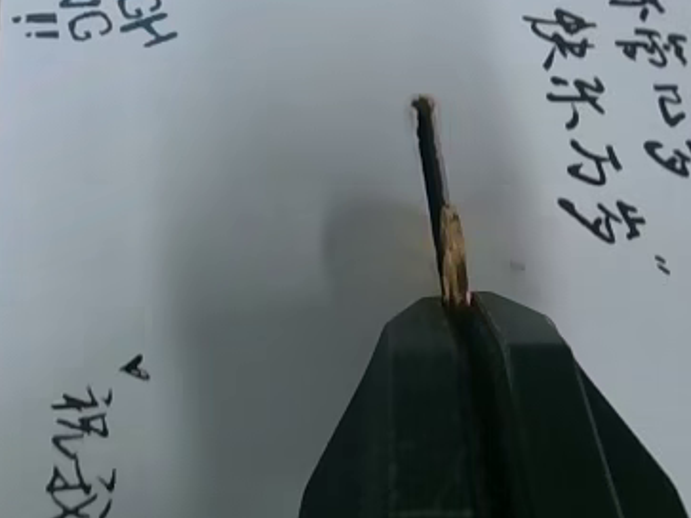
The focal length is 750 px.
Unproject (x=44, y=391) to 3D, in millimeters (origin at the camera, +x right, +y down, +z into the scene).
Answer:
(-40, 18, 102)

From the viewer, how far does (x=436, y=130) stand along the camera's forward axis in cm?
12.1

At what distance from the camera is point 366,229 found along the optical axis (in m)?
0.112

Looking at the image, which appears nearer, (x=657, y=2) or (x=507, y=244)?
(x=507, y=244)

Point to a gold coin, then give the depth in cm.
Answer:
(448, 261), 10.7 cm

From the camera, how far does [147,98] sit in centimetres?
12.5

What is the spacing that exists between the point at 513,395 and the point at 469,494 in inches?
0.45

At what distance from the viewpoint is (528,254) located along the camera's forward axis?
11.6cm

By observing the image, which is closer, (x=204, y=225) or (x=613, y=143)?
(x=204, y=225)

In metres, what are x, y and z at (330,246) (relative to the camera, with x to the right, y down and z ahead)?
(-0.002, -0.002, 0.111)

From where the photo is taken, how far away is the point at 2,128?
12.0cm

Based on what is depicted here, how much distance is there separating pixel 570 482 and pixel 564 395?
1.0 cm

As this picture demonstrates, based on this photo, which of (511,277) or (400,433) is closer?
(400,433)

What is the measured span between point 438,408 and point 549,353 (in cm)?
1.4

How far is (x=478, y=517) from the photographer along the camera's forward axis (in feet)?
0.198

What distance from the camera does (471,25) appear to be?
13.8cm

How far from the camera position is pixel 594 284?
0.116m

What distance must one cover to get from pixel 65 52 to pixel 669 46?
0.109 m
